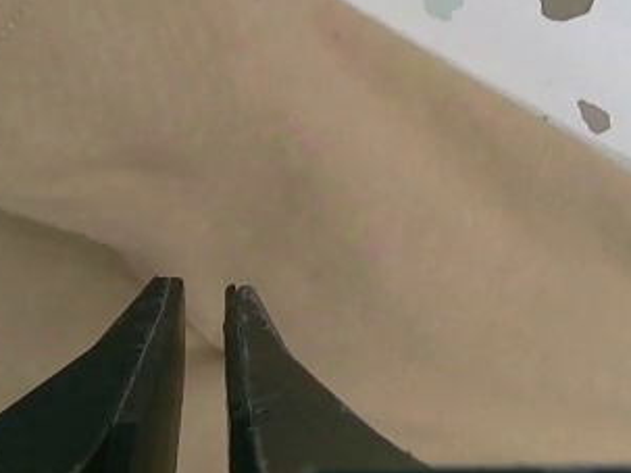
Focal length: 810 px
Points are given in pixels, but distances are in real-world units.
1. Report the point-to-point distance between the spot at (138, 130) and the spot at (348, 84). A rough figure will do. Tell me briefly.
I get 5 cm.
2. Depth check: is the spot at (625, 367) in front of the spot at (348, 84) from the camera's point of view?
no
3. What's the depth to the spot at (257, 315)? A rough figure will do. Tell me briefly.
The depth is 12 cm.
4. What is the distance between the camera and the spot at (363, 399)? A rough figure will do. Tell me briefly.
Roughly 21 cm.
5. The spot at (613, 334): how much farther than the spot at (138, 130)? A rough figure will do. Tell me briefly.
Something like 4 cm.
6. How much distance lies between the spot at (613, 334) and the spot at (625, 367), point to point? A rough figure will do. Tell me briefly.
Just about 1 cm.
7. What's the z-distance of the spot at (390, 401) from the camera? A rough figure will do. Tell me briefly.
The depth is 21 cm.
